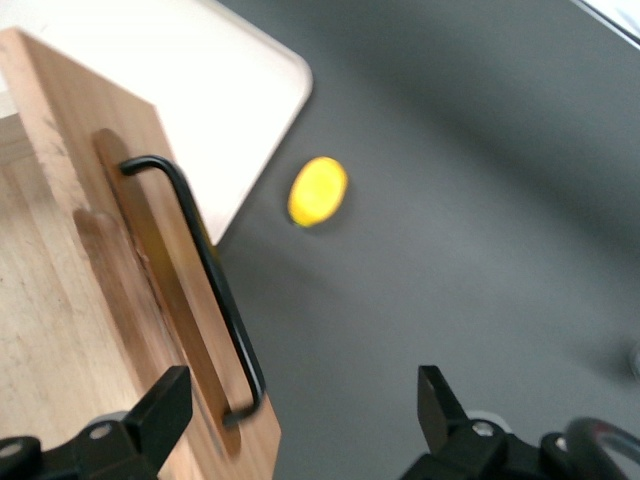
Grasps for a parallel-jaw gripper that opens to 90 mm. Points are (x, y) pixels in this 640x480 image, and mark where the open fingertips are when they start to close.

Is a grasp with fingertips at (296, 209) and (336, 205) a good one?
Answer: No

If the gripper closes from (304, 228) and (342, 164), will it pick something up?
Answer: Yes

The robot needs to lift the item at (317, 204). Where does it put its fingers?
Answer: [[290, 181], [345, 204]]

